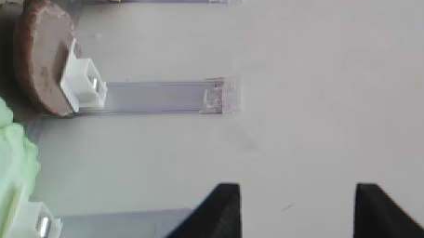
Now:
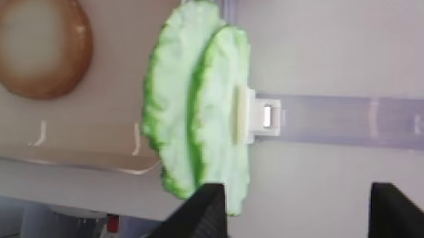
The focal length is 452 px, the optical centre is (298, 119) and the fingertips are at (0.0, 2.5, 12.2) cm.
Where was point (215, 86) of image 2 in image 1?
out of view
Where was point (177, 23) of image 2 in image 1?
out of view
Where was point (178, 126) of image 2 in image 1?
out of view
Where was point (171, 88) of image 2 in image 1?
out of view
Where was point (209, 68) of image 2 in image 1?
out of view
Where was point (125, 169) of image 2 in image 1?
out of view
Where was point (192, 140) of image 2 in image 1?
out of view
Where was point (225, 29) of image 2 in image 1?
[15, 126]
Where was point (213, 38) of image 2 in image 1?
[2, 127]
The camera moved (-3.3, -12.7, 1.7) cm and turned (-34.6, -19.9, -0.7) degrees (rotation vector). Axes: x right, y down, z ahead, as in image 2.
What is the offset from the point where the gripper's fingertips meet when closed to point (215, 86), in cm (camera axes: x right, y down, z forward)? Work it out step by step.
In image 1: out of view, so can't triangulate
Estimated depth ≈ 24.7 cm
Right of the camera = (x − centre x) × depth ÷ focal length = (215 − 298) × 24.7 ÷ 452 = -4.5 cm
Down from the camera = (y − centre y) × depth ÷ focal length = (86 − 119) × 24.7 ÷ 452 = -1.8 cm
Offset = (right, down, depth) − fingertips = (-4.5, -1.8, 24.7) − (0.0, 2.5, 12.2) = (-4.5, -4.3, 12.5) cm
Would the fingertips close on that exact spot? no
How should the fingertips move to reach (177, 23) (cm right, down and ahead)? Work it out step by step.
In image 1: out of view, so can't triangulate
Estimated depth ≈ 22.8 cm
Right of the camera = (x − centre x) × depth ÷ focal length = (177 − 298) × 22.8 ÷ 452 = -6.1 cm
Down from the camera = (y − centre y) × depth ÷ focal length = (23 − 119) × 22.8 ÷ 452 = -4.8 cm
Offset = (right, down, depth) − fingertips = (-6.1, -4.8, 22.8) − (0.0, 2.5, 12.2) = (-6.1, -7.3, 10.6) cm
Would the fingertips close on that exact spot? no
